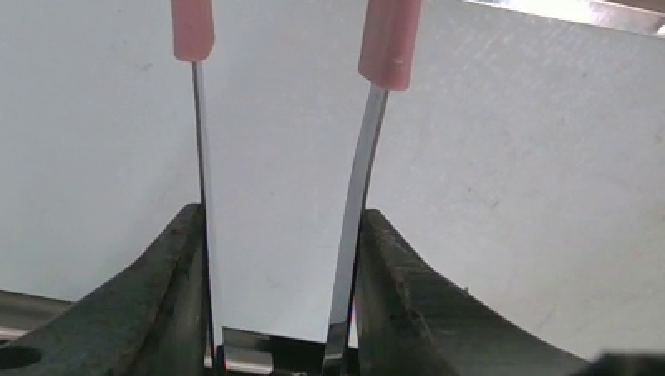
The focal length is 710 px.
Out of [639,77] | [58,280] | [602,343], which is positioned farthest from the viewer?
[602,343]

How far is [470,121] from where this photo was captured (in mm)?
280

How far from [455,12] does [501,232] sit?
144mm

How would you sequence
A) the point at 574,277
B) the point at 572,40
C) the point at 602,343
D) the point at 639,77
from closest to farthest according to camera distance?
the point at 572,40
the point at 639,77
the point at 574,277
the point at 602,343

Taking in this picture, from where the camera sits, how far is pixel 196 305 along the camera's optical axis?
10.7 centimetres

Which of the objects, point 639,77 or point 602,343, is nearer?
point 639,77

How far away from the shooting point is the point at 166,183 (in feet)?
0.920

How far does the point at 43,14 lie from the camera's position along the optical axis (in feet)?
0.685

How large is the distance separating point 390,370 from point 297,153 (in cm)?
19.6

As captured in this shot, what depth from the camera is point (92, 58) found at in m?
0.225

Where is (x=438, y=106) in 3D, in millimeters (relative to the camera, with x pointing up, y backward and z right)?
(31, -270, 40)

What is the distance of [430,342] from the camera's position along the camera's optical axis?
7.9 cm

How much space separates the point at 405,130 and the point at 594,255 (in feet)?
0.524

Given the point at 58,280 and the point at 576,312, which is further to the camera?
the point at 576,312

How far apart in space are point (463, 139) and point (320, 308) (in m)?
0.139

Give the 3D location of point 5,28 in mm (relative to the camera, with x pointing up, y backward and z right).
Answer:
(49, -211, -101)

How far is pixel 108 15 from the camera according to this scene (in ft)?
0.700

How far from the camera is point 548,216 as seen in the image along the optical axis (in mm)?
343

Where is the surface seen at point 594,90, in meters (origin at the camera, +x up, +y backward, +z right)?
(0.038, -0.277, 0.101)

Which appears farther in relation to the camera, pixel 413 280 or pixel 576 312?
pixel 576 312

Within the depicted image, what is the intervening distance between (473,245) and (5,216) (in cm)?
21.3

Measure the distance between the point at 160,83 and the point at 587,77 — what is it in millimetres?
158

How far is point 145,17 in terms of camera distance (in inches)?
8.49
